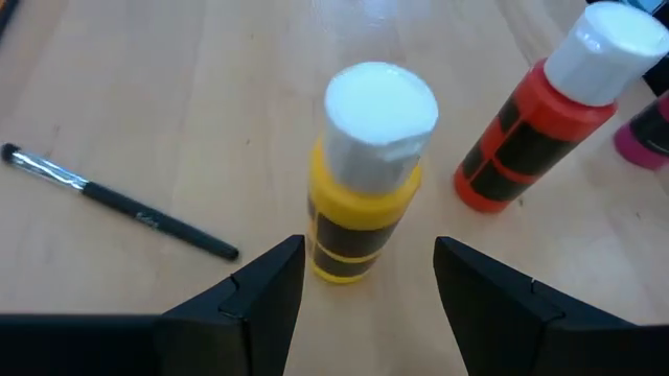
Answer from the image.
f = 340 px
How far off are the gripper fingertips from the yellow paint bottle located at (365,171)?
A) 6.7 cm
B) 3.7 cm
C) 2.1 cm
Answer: B) 3.7 cm
